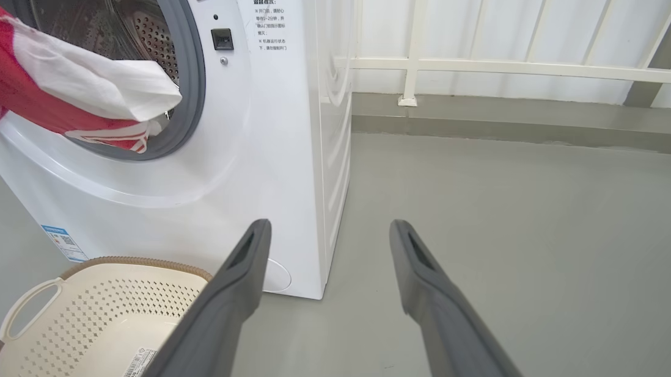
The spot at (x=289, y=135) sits 37 centimeters from the camera.
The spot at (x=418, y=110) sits 123 centimeters from the camera.
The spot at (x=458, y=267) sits 67 centimeters from the camera.
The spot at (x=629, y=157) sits 105 centimeters from the camera.
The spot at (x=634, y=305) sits 59 centimeters from the camera.
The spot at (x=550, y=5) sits 103 centimeters from the camera.
